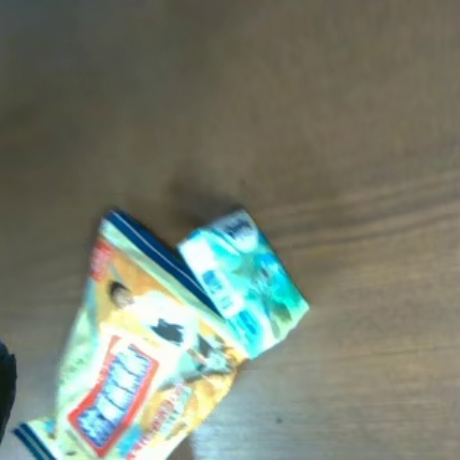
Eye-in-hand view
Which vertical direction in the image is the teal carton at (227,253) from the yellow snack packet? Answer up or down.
up
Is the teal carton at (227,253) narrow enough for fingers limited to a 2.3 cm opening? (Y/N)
N
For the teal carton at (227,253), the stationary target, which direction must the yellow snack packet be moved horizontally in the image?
right
